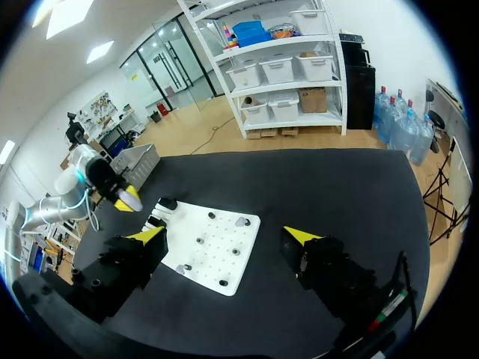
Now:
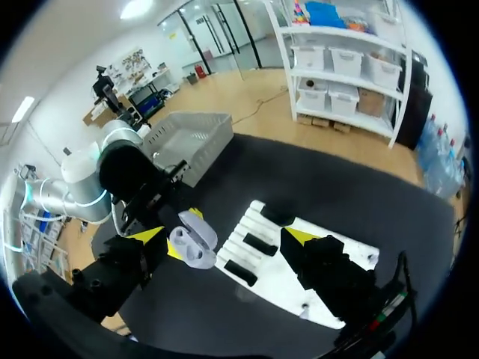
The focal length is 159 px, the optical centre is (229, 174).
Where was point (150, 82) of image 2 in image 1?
[117, 125]
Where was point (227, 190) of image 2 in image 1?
[149, 196]
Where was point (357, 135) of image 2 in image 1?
[308, 135]
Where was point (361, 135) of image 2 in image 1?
[312, 134]
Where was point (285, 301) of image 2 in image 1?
[175, 265]
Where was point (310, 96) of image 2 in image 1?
[252, 111]
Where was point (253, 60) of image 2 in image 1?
[208, 90]
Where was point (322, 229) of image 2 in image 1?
[201, 206]
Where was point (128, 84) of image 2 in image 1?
[98, 129]
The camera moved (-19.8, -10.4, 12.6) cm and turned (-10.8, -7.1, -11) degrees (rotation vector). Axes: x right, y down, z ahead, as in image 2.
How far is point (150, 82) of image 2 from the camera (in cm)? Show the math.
In image 1: (117, 125)
Lens distortion: too large to triangulate
Estimated depth ≈ 309.3 cm
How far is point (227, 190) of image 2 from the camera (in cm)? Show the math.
In image 1: (149, 196)
Lens distortion: too large to triangulate
Estimated depth ≈ 37.7 cm
